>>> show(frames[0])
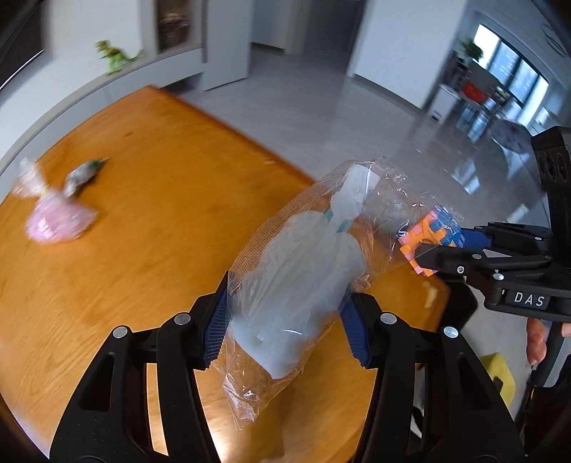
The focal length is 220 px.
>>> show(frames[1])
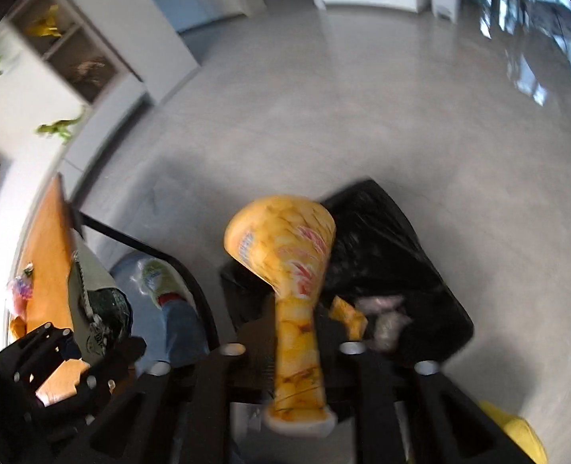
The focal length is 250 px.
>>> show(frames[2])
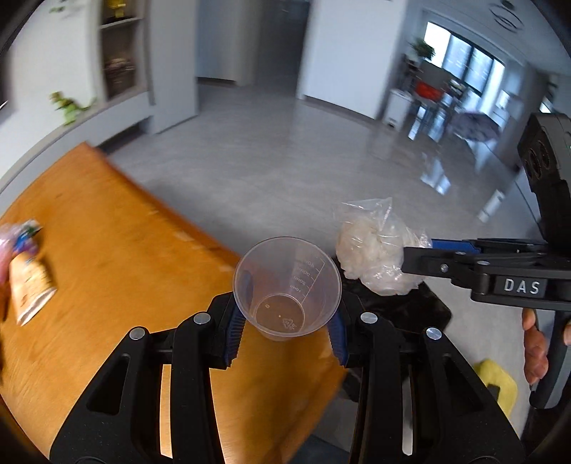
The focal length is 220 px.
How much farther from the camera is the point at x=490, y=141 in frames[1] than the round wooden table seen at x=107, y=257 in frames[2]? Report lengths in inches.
13.2 inches
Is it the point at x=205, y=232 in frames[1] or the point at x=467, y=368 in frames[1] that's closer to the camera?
the point at x=467, y=368 in frames[1]
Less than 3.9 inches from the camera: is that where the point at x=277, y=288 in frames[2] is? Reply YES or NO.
NO
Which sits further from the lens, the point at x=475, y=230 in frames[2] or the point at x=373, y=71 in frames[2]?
the point at x=373, y=71 in frames[2]
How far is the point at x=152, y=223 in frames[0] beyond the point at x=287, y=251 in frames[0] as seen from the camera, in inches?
~4.5 inches
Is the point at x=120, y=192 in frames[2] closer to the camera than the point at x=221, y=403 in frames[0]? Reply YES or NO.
NO
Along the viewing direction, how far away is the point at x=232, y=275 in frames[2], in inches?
~8.7 inches
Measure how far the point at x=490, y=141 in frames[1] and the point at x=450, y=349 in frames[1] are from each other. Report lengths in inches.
~27.2 inches
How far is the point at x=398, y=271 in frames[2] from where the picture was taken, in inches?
~5.8 inches
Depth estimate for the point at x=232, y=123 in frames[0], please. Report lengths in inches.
~42.2 inches
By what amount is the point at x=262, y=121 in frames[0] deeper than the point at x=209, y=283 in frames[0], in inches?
~35.3 inches
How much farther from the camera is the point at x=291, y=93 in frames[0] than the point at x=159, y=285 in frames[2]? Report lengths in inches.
45.1 inches
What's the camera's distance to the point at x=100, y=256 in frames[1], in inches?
~38.0 inches
